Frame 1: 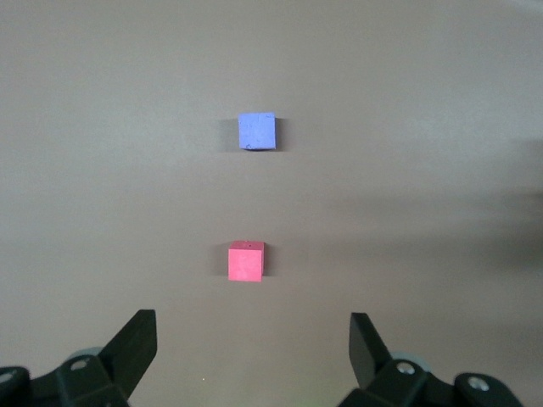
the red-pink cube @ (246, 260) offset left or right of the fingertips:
left: 40 millimeters
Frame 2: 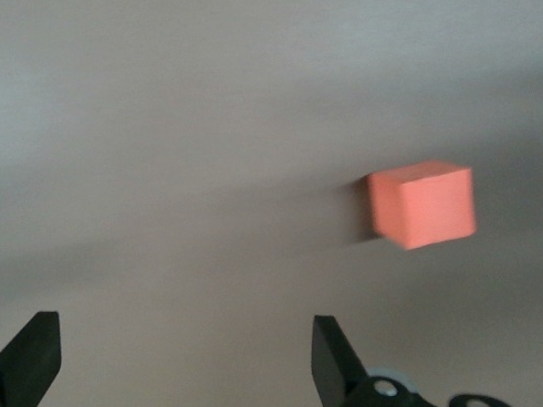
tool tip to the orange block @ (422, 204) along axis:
206 millimeters
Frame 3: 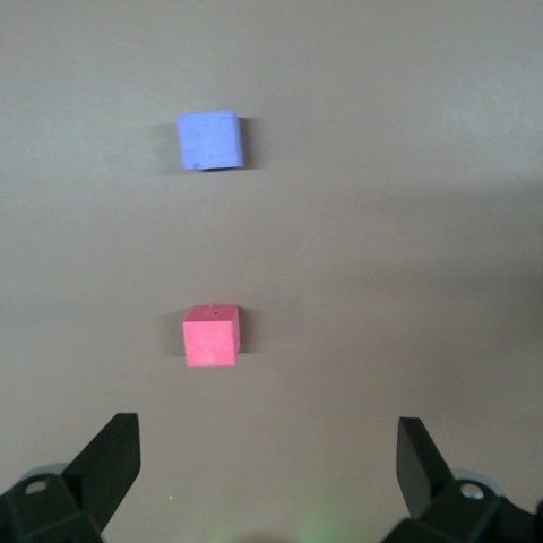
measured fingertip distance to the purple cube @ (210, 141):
390 millimeters
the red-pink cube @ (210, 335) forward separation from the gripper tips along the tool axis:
367 millimeters
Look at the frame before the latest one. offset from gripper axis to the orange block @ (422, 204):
right: 189 millimeters / up: 21 millimeters
